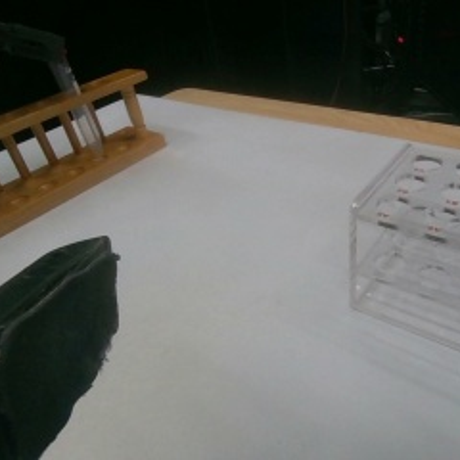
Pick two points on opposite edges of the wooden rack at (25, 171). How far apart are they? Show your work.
True size ≈ 9.2 cm
Edge pixels: (4, 113), (41, 213)
Size in the image = sqrt((41 - 4)^2 + (213 - 113)^2) = 107 px
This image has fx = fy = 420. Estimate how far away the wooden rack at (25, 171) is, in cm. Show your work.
Depth = focal length * true size / size in the image = 420 * 9.2 / 107 = 36.1 cm
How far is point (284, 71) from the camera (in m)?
1.579
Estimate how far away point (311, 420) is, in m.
0.196
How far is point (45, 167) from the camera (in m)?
0.435
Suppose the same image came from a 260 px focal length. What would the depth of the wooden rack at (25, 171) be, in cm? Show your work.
Depth = focal length * true size / size in the image = 260 * 9.2 / 107 = 22.4 cm
